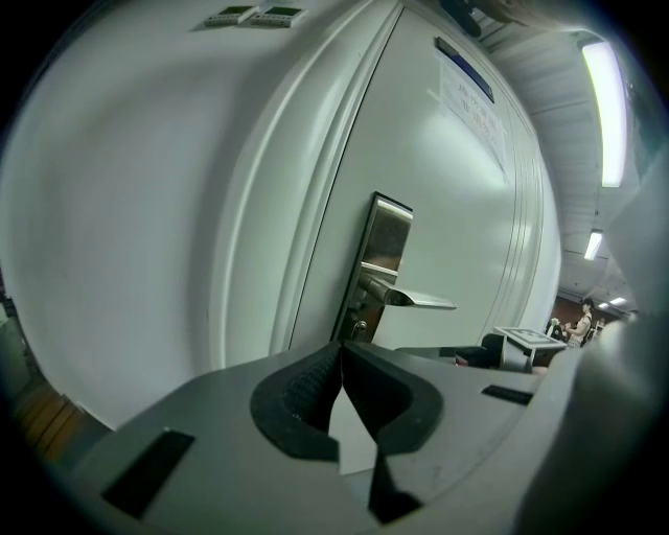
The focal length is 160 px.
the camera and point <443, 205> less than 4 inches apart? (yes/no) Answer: No
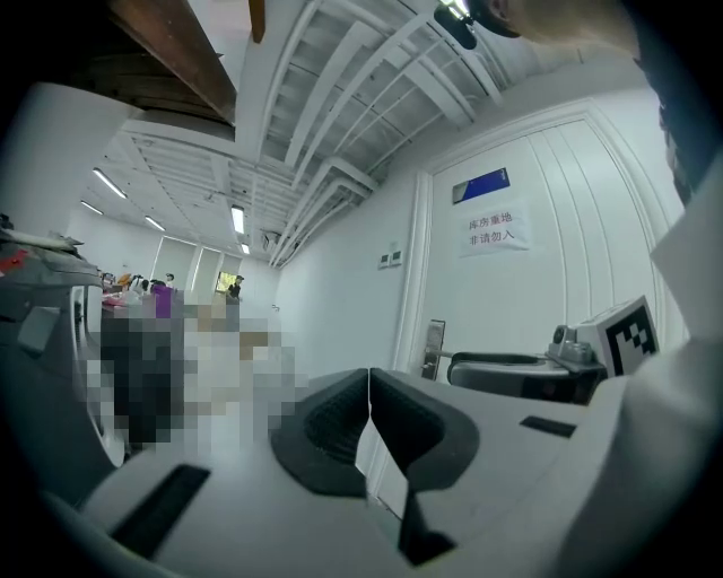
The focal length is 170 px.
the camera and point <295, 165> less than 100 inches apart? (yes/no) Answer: Yes
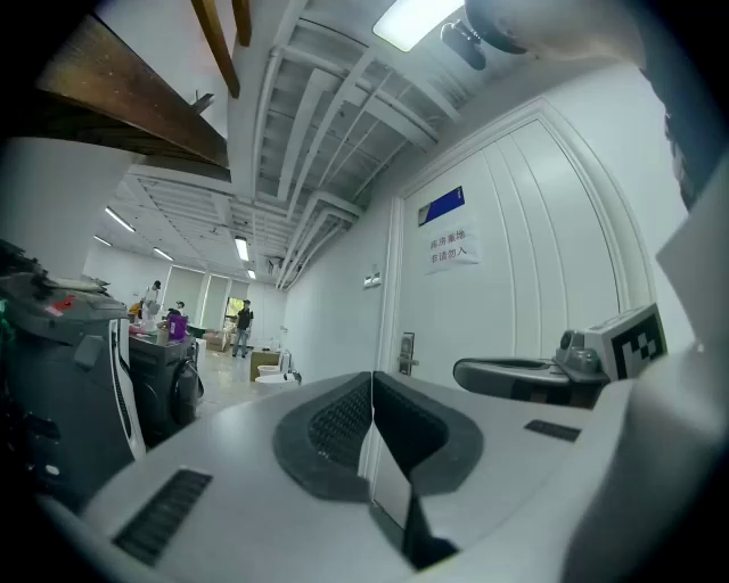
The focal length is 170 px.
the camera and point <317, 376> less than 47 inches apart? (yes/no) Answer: No
